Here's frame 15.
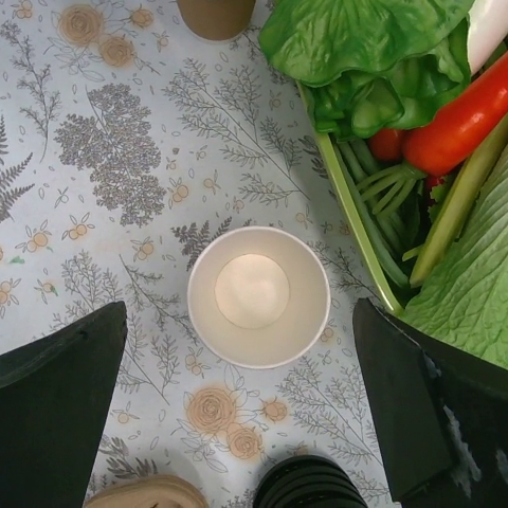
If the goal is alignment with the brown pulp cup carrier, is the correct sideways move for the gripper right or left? left
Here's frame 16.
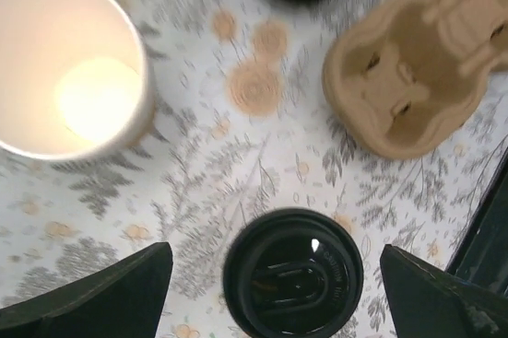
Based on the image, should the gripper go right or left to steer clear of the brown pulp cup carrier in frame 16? left
